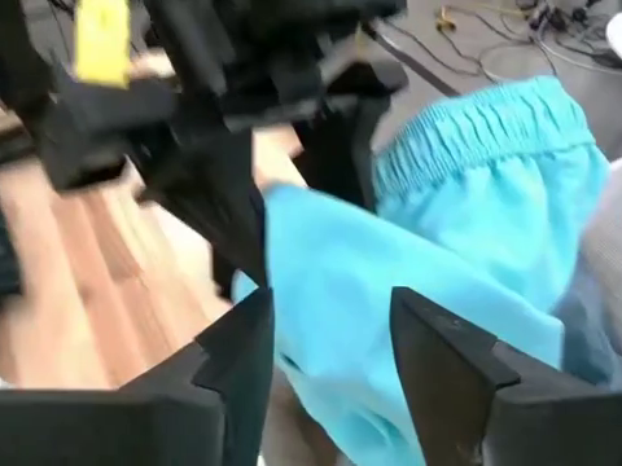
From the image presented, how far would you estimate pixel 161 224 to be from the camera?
602mm

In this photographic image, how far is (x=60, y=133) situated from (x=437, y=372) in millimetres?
126

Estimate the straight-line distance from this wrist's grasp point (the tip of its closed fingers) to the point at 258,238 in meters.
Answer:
0.062

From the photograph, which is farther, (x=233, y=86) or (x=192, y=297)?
(x=192, y=297)

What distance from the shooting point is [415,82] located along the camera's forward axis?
2234 millimetres

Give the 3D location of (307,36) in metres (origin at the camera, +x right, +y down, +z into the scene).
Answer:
(-0.002, -0.081, 0.174)

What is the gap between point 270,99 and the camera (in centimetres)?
18.2

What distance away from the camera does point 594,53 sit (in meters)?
2.462

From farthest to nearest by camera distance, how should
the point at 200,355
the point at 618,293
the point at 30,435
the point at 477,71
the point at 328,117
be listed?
1. the point at 477,71
2. the point at 618,293
3. the point at 328,117
4. the point at 200,355
5. the point at 30,435

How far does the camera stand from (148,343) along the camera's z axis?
1.654ft

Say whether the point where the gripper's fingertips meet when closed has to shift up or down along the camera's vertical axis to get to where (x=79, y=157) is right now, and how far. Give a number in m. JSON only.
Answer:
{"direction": "up", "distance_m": 0.044}

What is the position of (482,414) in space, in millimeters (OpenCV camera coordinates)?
(25, 27, 63)

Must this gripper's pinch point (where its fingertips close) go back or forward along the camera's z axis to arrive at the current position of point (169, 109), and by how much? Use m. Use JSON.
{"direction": "forward", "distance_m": 0.031}

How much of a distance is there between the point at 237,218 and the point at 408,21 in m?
2.794

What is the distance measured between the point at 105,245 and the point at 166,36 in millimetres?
483

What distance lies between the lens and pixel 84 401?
0.033 m

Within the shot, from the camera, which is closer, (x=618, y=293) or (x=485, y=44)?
(x=618, y=293)

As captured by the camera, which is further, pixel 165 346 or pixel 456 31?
pixel 456 31

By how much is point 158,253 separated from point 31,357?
0.196m

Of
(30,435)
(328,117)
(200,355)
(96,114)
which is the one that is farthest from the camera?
(328,117)

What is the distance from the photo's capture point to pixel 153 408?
35 mm

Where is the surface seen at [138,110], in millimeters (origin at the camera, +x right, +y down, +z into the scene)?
(-55, -39, 130)

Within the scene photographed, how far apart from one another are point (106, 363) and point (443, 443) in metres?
0.506

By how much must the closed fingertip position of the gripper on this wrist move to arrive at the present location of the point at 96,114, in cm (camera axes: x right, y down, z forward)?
(-6.8, -5.4, 1.1)

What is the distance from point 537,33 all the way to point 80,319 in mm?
2918

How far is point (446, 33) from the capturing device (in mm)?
2516

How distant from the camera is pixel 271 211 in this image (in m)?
0.166
